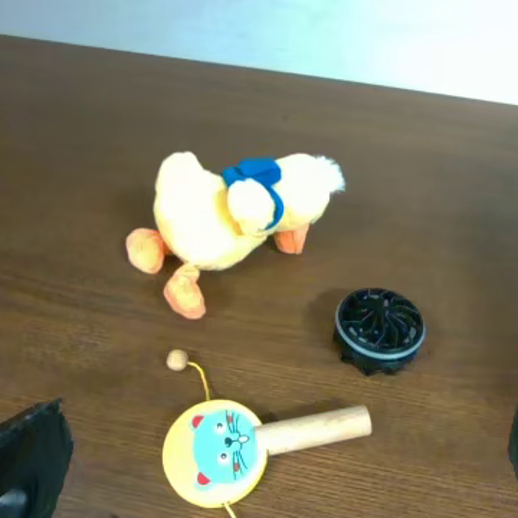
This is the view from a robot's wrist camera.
Operator: Considering only vertical motion in the image, which direction moves the gripper away from the rattle at [220, 443]?
Robot: up
Operator: To back the gripper away from the yellow plush duck at [220, 210] along the image's horizontal axis, should it move left or right?
Robot: right
Operator: Is the rattle at [220, 443] to the left of the fingers? Reply YES or NO.
Robot: YES
Operator: would the gripper's fingertips end up short of the yellow plush duck at [220, 210] after going 110 mm forward? Reply YES or NO.
Robot: YES
Operator: The yellow plush duck at [220, 210] stays where it is. Does the rattle at [220, 443] need to move up or down in the image to get there?
Robot: up
